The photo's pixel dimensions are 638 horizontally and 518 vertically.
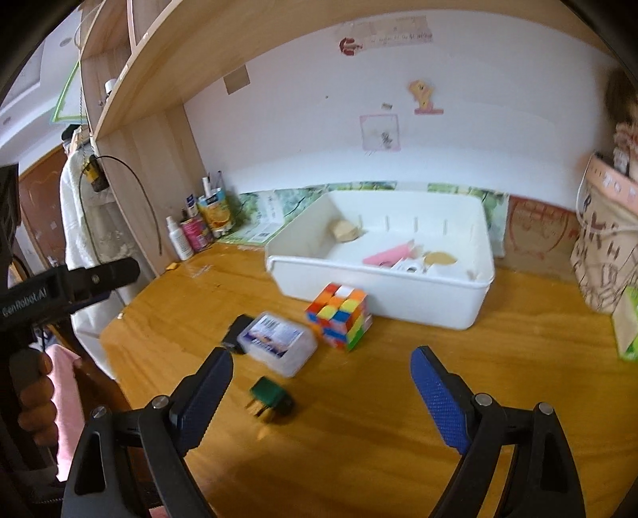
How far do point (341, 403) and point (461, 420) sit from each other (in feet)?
0.661

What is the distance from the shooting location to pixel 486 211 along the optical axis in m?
0.362

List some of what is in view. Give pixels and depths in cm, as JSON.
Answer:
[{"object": "white plastic bin", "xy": [383, 295], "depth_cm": 29.0}, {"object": "multicoloured puzzle cube", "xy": [339, 317], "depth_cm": 26.7}]

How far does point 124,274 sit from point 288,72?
0.486 meters

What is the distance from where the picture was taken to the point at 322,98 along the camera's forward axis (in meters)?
0.376

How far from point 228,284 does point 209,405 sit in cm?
42.4

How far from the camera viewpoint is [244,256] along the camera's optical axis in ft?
1.815

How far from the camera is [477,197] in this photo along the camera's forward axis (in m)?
0.351

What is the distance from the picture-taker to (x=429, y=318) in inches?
11.07

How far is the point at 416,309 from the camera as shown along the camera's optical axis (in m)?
0.280

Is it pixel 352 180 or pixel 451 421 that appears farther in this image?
pixel 352 180

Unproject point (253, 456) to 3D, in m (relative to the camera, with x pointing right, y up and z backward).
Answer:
(-0.074, -0.185, -0.205)

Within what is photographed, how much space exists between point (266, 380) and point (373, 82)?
478mm

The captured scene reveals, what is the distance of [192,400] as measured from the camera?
0.226ft

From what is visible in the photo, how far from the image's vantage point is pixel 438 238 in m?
0.428

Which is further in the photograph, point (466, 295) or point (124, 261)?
point (466, 295)

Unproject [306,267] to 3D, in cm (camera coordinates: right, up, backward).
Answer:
(-2.1, 1.8, -31.7)

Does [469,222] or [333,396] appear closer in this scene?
[333,396]
